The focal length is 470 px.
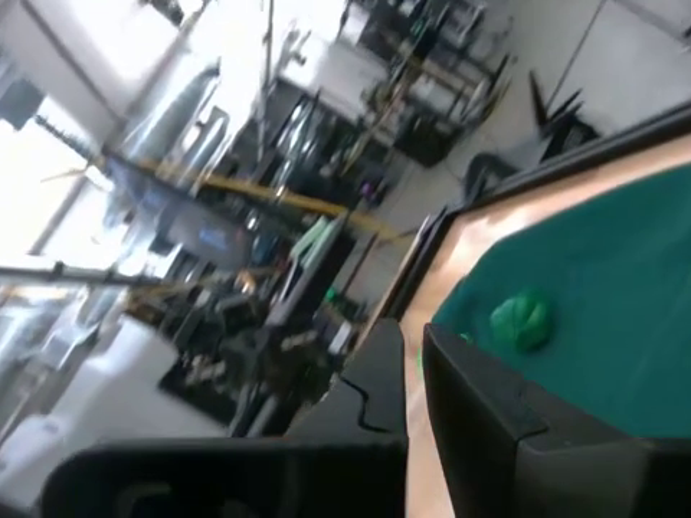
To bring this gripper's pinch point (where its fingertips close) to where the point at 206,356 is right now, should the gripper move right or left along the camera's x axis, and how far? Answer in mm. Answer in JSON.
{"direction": "left", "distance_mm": 201}

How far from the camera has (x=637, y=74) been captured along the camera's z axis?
2439mm

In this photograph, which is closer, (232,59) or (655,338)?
(655,338)

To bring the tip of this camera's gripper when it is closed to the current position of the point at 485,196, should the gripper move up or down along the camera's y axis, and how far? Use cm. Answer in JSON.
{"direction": "up", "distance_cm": 11.1}

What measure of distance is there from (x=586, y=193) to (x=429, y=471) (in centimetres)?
31.4

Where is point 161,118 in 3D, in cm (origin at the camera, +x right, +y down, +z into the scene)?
(-154.5, -118.3, 399.2)

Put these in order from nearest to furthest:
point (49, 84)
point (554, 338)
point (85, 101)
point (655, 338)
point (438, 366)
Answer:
point (438, 366) → point (655, 338) → point (554, 338) → point (49, 84) → point (85, 101)

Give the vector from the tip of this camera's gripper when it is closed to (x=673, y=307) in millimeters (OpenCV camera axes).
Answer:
(193, 11, 178)

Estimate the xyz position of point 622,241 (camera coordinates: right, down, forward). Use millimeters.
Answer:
(216, -14, 358)

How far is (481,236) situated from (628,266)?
12.66 inches

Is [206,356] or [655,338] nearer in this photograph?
[655,338]

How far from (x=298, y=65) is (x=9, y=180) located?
2590 millimetres

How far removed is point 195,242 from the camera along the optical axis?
134.5cm

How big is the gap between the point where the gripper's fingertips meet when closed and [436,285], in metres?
0.623

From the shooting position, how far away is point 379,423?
2.43 inches

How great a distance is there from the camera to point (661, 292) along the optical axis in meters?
0.302

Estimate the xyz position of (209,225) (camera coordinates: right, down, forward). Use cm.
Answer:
(-33.4, -8.3, 116.4)

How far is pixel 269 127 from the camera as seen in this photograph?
14.757 ft

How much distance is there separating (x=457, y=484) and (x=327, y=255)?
102.9 cm

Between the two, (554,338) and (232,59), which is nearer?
(554,338)

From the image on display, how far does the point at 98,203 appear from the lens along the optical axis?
3.906 meters

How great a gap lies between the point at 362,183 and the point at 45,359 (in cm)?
323.4

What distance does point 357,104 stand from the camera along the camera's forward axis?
4.508m

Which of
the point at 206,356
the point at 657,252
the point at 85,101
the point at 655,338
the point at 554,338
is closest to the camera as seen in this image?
the point at 655,338

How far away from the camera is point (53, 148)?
3086 mm

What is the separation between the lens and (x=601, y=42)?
3.069 m

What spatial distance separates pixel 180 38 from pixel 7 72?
70.81 inches
